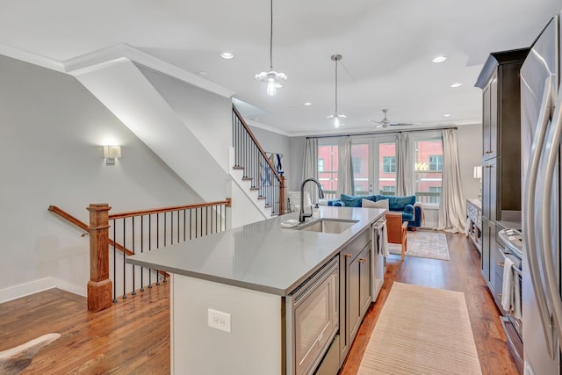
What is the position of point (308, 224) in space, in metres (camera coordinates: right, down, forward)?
(0.25, 0.34, 2.65)

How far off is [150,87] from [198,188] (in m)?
2.16

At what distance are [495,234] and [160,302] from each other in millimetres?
3493

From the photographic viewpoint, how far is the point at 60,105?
3664 millimetres

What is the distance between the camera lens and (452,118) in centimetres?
714

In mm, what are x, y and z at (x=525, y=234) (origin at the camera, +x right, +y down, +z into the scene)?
(833, 158, 992)

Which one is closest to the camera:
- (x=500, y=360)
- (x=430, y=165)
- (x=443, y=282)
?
(x=500, y=360)

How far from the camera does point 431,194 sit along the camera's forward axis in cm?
798

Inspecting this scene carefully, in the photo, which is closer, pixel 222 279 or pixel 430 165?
pixel 222 279

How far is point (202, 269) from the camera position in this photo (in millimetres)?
1409

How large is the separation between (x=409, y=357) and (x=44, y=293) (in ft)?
12.7

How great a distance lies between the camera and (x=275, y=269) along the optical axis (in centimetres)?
140

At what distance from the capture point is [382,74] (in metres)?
3.92

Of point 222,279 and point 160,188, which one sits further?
point 160,188

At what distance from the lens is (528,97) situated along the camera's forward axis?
121 centimetres

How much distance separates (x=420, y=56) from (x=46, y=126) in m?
4.50

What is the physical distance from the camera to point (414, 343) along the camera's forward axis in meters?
2.43

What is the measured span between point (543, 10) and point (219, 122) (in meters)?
3.78

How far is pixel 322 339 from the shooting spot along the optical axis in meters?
1.63

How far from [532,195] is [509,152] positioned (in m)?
2.40

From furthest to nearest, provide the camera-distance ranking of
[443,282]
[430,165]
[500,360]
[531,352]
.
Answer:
[430,165] > [443,282] > [500,360] > [531,352]

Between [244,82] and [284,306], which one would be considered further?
[244,82]

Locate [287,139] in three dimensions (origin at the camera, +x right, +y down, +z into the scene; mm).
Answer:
(215, -1579, 9531)
